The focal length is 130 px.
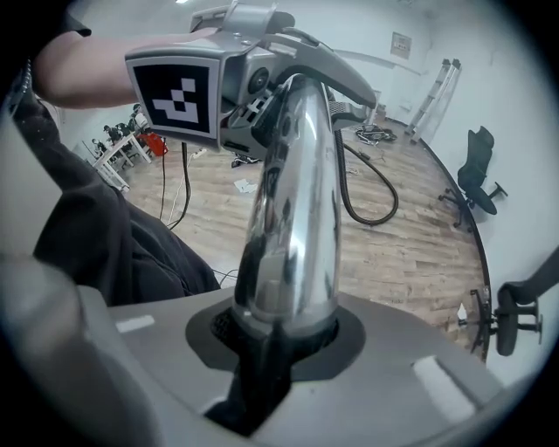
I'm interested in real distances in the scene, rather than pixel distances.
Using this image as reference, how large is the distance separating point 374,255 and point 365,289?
25.6cm

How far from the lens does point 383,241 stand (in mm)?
854

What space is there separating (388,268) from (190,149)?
9.840 feet

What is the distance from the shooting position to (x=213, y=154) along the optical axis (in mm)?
1724

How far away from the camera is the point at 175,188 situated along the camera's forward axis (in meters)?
1.405

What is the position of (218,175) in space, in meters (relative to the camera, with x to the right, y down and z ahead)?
(-0.686, -0.492, 1.427)

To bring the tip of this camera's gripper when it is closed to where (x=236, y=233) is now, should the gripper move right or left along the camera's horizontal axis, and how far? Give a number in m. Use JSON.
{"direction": "left", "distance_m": 0.320}

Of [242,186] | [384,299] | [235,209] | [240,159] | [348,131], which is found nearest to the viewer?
[384,299]

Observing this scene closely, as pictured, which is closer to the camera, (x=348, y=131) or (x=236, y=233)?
(x=236, y=233)

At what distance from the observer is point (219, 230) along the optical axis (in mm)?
1041

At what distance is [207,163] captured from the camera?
63.40 inches

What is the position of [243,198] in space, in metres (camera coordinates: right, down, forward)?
(-0.322, -0.182, 1.202)

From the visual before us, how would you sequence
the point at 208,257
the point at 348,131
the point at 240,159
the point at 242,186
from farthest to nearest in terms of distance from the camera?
1. the point at 348,131
2. the point at 240,159
3. the point at 242,186
4. the point at 208,257

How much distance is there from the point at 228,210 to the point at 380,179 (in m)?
1.596

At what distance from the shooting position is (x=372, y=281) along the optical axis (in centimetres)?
71.9

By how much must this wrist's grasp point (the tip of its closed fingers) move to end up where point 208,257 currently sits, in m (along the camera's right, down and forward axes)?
(-0.522, 0.244, 0.812)

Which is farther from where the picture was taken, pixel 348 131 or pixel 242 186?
pixel 348 131

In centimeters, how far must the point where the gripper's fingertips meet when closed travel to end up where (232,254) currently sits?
90.3

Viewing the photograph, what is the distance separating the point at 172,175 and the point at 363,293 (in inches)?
99.35

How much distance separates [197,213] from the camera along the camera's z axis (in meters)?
1.158

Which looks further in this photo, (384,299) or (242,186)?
(242,186)

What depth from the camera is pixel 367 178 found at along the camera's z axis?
3.981ft

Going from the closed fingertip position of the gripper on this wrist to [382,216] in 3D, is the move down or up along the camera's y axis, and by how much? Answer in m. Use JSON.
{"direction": "up", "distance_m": 0.071}

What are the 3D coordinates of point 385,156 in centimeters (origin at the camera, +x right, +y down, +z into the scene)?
(147.5, -84.2, 141.8)

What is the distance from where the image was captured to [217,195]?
1.253m

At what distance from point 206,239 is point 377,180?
1.765 m

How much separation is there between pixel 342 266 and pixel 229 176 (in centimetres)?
139.0
